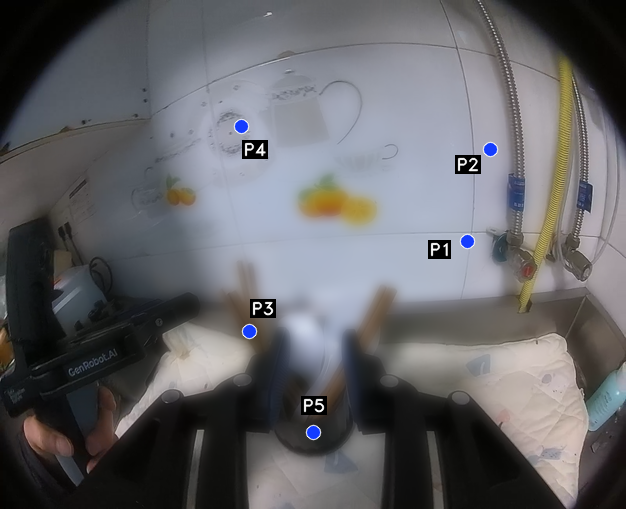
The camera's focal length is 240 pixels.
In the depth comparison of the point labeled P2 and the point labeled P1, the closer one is the point labeled P2.
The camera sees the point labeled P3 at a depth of 27.7 centimetres.
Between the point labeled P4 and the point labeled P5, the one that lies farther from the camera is the point labeled P4.
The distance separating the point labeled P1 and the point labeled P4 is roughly 33.8 centimetres.
